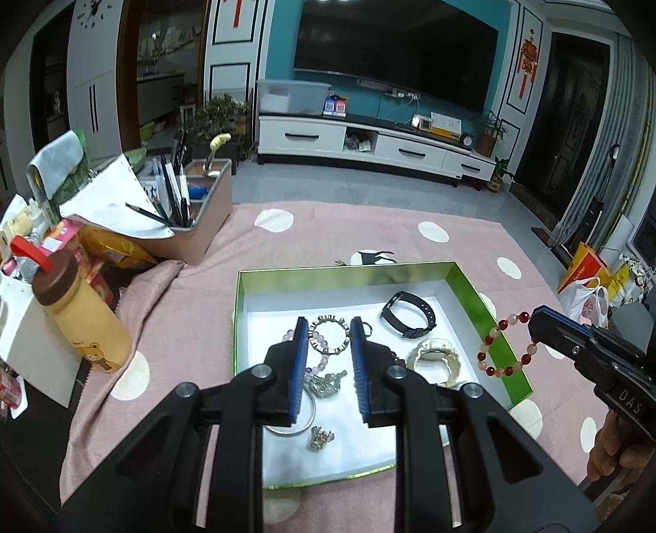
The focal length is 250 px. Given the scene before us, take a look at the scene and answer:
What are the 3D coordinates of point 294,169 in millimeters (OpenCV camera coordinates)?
(-242, -645, 1713)

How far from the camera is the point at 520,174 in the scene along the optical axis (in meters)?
2.14

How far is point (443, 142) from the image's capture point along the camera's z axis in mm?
1680

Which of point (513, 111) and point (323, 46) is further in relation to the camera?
point (513, 111)

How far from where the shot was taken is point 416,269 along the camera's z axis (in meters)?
0.30

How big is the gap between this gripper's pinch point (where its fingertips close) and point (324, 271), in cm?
14.3

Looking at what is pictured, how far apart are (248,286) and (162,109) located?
3.50 metres

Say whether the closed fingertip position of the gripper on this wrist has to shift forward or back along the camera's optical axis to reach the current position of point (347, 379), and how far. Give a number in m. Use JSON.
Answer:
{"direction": "forward", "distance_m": 0.118}

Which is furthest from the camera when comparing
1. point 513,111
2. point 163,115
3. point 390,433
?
point 163,115

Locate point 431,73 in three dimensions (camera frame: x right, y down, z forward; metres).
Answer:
(0.832, -1.497, 1.488)

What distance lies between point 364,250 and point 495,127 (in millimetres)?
2381

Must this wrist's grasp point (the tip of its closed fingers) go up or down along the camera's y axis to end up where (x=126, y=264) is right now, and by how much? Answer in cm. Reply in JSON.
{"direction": "up", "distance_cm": 2.8}

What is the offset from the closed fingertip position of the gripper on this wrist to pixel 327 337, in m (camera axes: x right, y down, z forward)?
(0.000, 0.056, 0.155)

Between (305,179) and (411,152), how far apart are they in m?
0.85

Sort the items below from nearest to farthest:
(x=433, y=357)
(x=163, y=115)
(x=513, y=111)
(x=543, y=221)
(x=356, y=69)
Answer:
(x=433, y=357) → (x=356, y=69) → (x=513, y=111) → (x=543, y=221) → (x=163, y=115)

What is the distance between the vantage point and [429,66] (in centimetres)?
144.6

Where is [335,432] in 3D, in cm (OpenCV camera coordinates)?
(0.8, 16.7, 20.2)

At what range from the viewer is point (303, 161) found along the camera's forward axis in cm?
176.3

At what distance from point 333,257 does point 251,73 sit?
6.060 feet

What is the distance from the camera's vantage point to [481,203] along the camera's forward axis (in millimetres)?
1858

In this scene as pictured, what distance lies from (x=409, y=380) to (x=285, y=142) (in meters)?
1.78

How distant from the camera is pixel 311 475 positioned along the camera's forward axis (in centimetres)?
16.5

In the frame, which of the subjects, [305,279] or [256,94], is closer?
[305,279]

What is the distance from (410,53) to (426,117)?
590 mm

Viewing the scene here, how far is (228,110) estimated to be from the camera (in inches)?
57.67

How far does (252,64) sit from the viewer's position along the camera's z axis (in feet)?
4.60

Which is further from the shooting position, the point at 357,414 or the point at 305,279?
the point at 305,279
